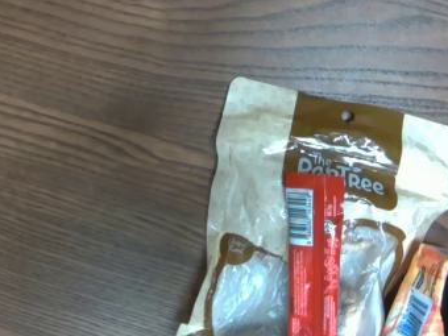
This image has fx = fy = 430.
the small barcode at (x=297, y=195) lateral side: right
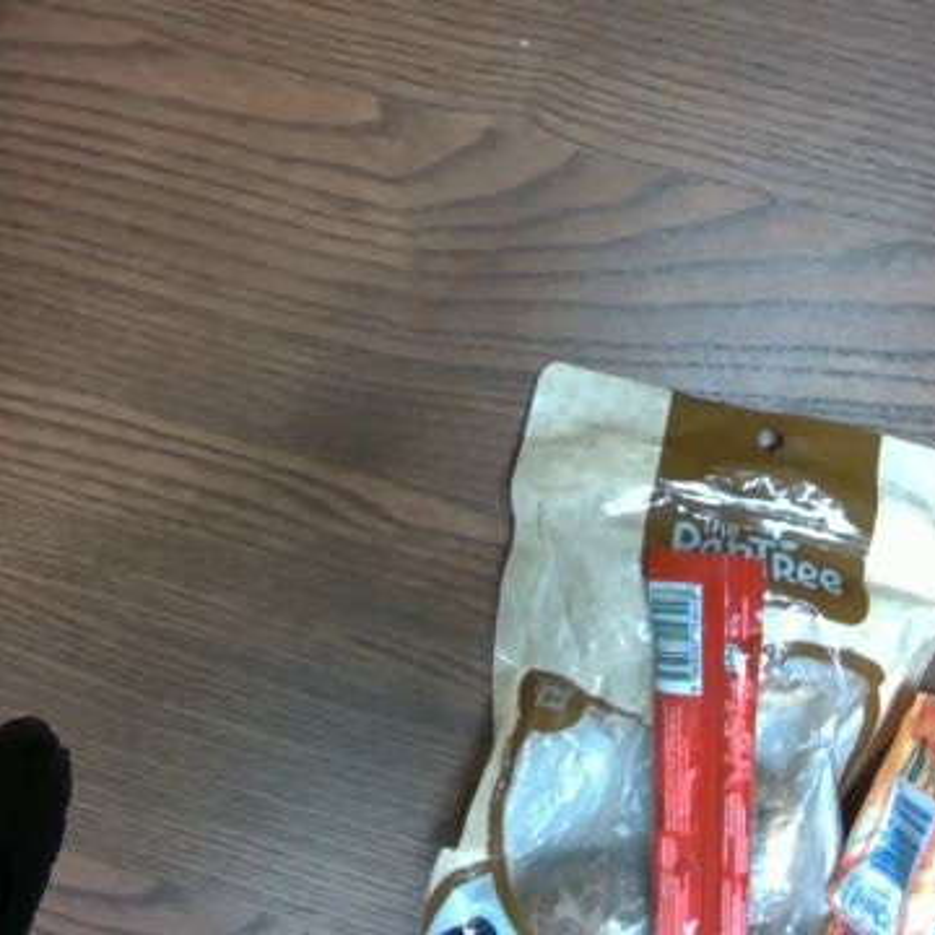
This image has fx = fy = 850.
the snack bag at (x=655, y=468) lateral side: right
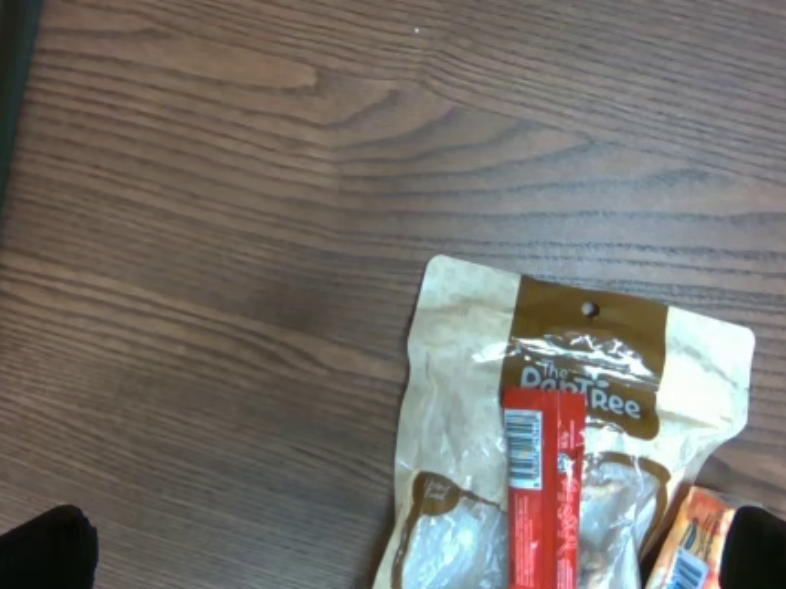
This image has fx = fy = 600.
the snack bag at (x=512, y=330) lateral side: right
